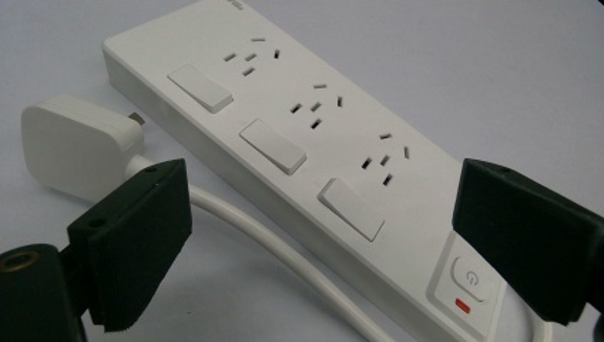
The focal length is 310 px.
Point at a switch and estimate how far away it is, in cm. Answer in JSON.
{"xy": [208, 93], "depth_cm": 14.1}
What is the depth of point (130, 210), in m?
0.07
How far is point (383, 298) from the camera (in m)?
0.13
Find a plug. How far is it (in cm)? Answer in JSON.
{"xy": [83, 141], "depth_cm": 10.9}
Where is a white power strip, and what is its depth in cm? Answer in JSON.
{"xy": [334, 167], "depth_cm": 14.3}
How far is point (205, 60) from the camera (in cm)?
15.4
